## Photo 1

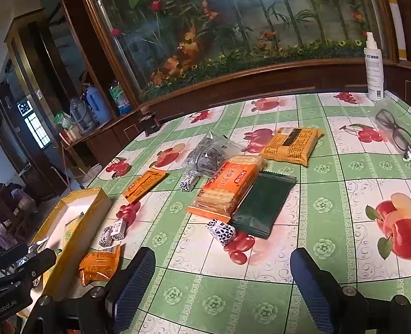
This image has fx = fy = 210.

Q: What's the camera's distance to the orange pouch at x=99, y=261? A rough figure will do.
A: I'd say 24 centimetres.
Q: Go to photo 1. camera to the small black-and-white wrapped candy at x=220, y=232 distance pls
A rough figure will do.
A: Maybe 21 centimetres.
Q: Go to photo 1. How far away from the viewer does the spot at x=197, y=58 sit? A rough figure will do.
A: It's about 118 centimetres away.
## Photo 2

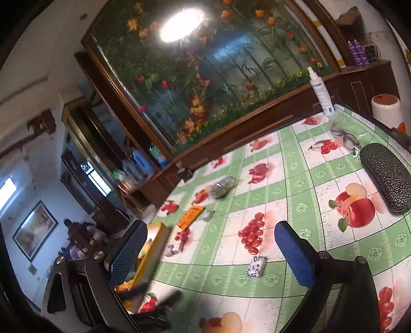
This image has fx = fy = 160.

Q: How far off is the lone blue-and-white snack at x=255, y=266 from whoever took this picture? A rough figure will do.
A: I'd estimate 20 centimetres.
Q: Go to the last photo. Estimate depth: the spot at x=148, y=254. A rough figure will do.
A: 35 centimetres from the camera.
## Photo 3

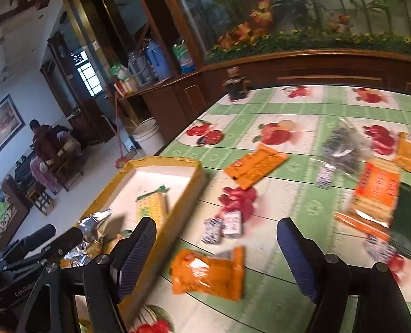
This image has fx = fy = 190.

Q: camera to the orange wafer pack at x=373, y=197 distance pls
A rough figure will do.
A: I'd say 15 centimetres.
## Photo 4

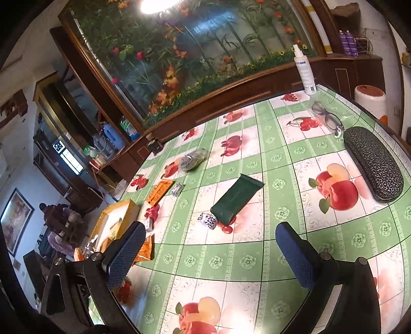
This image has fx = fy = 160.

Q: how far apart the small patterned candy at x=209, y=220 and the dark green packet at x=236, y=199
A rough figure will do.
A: About 6 centimetres.
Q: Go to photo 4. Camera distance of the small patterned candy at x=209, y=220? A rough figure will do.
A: It's roughly 25 centimetres from the lens.
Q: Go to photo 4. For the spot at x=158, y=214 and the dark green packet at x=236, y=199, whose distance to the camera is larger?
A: The spot at x=158, y=214 is more distant.
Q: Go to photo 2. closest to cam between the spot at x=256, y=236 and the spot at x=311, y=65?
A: I'd say the spot at x=256, y=236.
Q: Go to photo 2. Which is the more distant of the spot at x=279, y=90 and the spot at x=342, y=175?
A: The spot at x=279, y=90 is deeper.
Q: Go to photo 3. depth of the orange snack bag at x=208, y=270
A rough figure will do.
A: 18 centimetres or so.
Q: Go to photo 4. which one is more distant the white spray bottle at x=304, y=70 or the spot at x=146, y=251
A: That would be the white spray bottle at x=304, y=70.
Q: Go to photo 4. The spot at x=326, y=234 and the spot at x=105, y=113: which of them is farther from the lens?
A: That would be the spot at x=105, y=113.
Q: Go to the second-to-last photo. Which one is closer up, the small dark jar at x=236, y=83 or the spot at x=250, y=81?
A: It looks like the small dark jar at x=236, y=83 is nearer.
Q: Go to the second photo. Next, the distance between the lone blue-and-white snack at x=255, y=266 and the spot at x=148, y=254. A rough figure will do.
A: Estimated: 28 centimetres.
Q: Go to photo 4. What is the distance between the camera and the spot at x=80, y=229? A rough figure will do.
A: Estimated at 236 centimetres.
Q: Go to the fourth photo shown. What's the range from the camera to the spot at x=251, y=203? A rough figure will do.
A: Somewhere near 25 centimetres.
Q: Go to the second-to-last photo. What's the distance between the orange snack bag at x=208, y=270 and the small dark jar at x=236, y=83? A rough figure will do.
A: About 49 centimetres, straight-line.
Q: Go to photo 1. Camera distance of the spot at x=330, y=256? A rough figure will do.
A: Somewhere near 15 centimetres.
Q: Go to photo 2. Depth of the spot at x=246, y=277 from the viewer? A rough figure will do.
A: The depth is 20 centimetres.
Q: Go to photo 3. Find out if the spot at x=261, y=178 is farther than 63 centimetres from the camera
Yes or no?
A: No.
